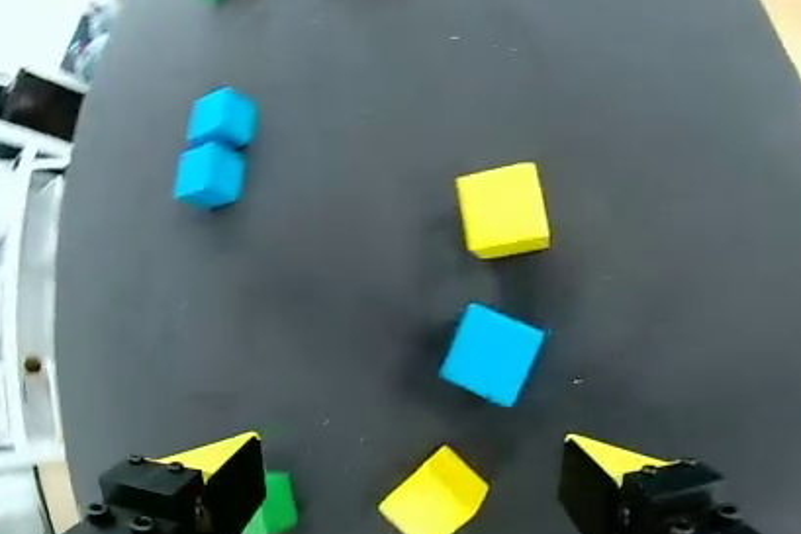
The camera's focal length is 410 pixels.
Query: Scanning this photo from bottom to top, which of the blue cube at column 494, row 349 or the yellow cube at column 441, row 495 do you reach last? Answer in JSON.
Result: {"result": "the blue cube"}
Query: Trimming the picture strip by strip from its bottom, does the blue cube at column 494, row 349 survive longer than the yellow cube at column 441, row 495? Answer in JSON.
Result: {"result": "yes"}
